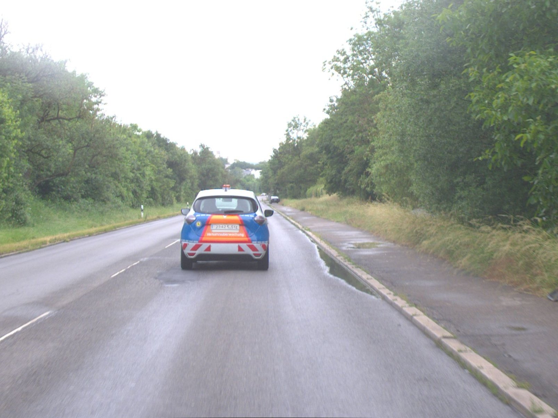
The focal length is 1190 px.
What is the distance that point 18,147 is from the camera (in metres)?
50.0

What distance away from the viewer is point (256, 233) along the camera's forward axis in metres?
24.2

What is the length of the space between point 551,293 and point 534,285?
151 cm

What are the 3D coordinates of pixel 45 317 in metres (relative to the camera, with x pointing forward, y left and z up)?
(13.75, 2.69, -1.25)

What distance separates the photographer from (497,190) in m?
26.1

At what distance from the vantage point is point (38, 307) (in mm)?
15165

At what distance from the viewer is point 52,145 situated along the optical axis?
6084 centimetres

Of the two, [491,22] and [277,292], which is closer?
[277,292]

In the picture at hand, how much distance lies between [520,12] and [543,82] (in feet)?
9.03

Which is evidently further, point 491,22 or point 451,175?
point 451,175

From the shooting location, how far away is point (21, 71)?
5793 cm

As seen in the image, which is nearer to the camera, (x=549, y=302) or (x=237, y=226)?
(x=549, y=302)

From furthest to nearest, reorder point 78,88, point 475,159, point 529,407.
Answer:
point 78,88 > point 475,159 > point 529,407

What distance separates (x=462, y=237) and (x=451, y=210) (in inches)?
170

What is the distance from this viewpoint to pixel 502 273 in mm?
19033

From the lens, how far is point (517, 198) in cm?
2523

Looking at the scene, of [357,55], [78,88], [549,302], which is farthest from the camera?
[357,55]

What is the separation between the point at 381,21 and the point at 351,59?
3.26 metres

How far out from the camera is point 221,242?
21.9 m

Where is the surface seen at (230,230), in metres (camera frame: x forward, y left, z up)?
(21.94, 0.89, -0.40)

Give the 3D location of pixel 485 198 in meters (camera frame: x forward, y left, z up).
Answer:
(25.51, -4.39, 0.23)

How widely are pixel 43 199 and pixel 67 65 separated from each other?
31.6ft

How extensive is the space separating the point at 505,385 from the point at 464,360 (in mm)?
1659
